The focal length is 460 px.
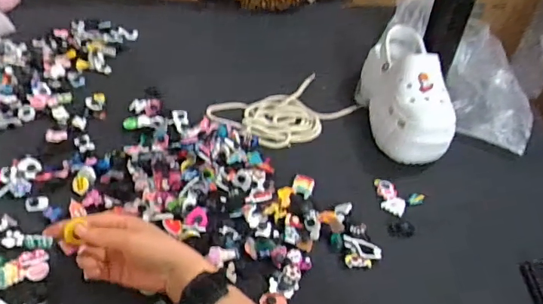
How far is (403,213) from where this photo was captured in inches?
23.64

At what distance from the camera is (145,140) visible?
2.213 ft

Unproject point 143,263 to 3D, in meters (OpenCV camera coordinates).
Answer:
(-0.133, 0.117, 0.475)

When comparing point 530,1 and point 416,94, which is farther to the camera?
point 530,1

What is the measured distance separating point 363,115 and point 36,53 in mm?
594

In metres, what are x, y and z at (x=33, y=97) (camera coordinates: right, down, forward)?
(-0.381, -0.088, 0.730)

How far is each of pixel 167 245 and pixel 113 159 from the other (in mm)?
218

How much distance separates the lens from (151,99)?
2.440 ft

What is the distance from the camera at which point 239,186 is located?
2.045 ft

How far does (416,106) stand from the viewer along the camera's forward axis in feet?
2.127

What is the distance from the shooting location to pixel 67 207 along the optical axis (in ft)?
1.907

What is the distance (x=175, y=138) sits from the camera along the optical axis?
67.4 cm

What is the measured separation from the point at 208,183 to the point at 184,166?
0.137 ft

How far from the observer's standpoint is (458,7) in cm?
76.6

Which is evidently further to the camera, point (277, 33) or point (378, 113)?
point (277, 33)

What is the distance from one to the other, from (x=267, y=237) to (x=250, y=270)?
0.162ft

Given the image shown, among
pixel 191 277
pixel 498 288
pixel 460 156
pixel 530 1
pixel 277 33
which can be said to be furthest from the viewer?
pixel 530 1

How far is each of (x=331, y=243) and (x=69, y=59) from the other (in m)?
0.581

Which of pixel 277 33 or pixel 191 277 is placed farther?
pixel 277 33

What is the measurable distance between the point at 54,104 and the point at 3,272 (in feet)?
1.015

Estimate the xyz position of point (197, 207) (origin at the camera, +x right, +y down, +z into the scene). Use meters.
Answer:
(-0.094, 0.070, 0.577)

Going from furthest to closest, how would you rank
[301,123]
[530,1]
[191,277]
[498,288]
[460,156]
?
1. [530,1]
2. [460,156]
3. [301,123]
4. [498,288]
5. [191,277]

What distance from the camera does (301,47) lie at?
950 mm
